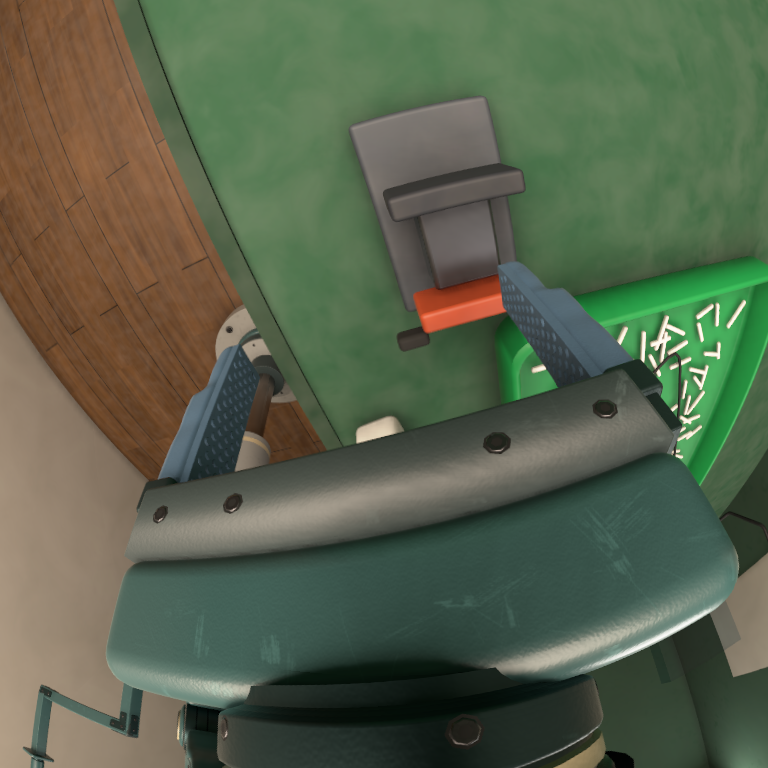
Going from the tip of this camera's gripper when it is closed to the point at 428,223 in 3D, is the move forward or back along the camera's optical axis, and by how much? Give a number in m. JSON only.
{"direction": "forward", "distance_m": 0.049}

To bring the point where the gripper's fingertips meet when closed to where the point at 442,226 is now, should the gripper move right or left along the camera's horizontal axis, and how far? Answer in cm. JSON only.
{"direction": "right", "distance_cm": 4.0}

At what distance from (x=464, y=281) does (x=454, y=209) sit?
0.047 m

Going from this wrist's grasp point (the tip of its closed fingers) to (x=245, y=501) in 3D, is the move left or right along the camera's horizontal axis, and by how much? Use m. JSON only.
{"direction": "left", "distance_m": 0.021}

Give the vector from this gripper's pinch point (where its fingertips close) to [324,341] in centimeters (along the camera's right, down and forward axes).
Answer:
(-4.3, -0.9, 14.9)

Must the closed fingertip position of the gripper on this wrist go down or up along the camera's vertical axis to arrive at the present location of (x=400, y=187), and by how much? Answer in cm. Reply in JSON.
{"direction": "up", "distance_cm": 8.4}

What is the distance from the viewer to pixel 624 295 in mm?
263

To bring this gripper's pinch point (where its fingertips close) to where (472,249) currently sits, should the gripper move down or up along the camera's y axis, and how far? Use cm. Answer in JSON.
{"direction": "up", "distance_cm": 5.6}

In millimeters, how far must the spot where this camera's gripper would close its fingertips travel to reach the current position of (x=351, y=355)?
161

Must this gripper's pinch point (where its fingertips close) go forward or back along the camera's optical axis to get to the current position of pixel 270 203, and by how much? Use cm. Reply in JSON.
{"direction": "forward", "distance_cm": 7.5}

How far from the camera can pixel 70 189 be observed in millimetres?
738

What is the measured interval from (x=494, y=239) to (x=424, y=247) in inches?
1.71

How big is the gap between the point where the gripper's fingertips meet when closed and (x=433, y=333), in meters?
0.160

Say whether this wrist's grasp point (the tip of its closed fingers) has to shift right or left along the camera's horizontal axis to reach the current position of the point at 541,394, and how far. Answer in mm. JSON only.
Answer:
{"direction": "right", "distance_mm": 35}

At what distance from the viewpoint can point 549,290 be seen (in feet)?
0.368

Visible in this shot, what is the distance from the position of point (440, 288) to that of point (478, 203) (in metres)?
0.059

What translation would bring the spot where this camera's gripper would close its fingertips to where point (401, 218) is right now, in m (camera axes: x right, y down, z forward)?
(0.015, -0.059, 0.026)

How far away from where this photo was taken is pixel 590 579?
37 mm

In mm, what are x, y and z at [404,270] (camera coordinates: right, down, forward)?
(14, -78, 248)

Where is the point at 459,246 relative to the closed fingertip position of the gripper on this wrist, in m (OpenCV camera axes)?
(0.051, -0.057, 0.058)
